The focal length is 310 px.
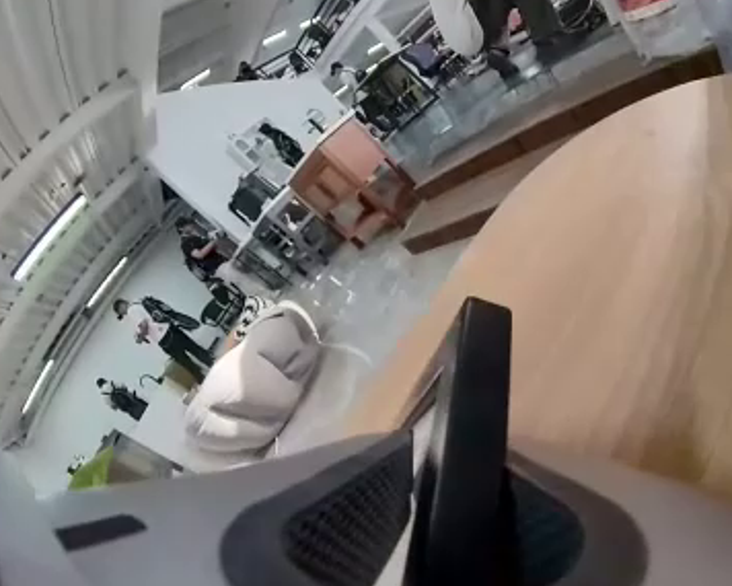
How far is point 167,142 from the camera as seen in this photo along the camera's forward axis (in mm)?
4058

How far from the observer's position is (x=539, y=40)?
1.13 metres

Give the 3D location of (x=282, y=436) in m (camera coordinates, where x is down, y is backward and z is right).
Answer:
(0.715, -1.510, -0.434)

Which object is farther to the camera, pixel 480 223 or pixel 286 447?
pixel 286 447

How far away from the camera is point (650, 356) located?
10.5 centimetres

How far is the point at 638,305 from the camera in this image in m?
0.12

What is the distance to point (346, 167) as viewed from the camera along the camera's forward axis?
183.9 centimetres

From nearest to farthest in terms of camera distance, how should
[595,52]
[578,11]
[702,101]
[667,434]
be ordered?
[667,434] → [702,101] → [595,52] → [578,11]

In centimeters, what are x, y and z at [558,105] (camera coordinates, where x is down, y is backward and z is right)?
(-76.3, -96.2, 74.0)

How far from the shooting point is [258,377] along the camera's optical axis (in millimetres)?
1383

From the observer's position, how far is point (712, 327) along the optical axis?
85 mm

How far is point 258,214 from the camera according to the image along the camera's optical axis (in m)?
4.05

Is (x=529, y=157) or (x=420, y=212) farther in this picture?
(x=420, y=212)

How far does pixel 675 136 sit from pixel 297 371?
1621 millimetres

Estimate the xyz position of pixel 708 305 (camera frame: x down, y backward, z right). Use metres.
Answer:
(0.008, -0.090, 0.157)

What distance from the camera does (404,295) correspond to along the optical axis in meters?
1.43

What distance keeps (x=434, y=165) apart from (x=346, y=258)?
4.004 ft

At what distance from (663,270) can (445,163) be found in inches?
64.15

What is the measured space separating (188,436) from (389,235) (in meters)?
1.67

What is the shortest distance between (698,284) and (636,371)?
0.06 m

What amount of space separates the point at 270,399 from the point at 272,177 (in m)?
3.13

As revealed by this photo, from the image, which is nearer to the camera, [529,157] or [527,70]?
[529,157]

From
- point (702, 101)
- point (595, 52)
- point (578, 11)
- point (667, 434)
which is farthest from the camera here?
point (578, 11)
